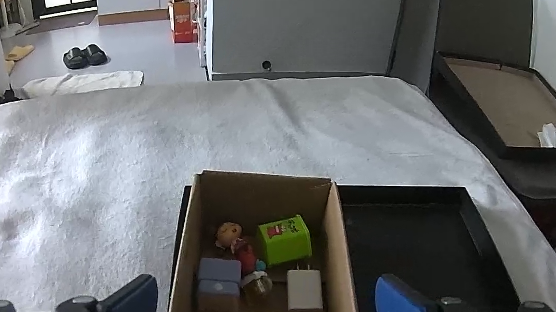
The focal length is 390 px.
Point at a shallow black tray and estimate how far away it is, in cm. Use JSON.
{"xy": [473, 216], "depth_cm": 48.6}
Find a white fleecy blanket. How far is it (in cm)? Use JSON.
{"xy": [76, 174], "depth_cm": 54.9}
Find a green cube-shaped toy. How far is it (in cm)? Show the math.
Location: (284, 239)
Edges: (257, 247), (309, 235)
Apparent size = √((309 - 257)² + (247 - 235)²) = 53 px
Real size ≈ 5.7 cm
Distance = focal length · real size / apparent size = 390 · 5.7 / 53 = 41.9 cm
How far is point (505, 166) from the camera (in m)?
0.66
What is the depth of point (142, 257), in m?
0.43
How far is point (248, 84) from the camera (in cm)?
79.4
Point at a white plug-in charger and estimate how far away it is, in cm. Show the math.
Location: (304, 291)
Edges: (287, 290), (321, 288)
Apparent size = √((321 - 287)² + (290 - 288)²) = 34 px
Real size ≈ 3.5 cm
Distance = focal length · real size / apparent size = 390 · 3.5 / 34 = 40.1 cm
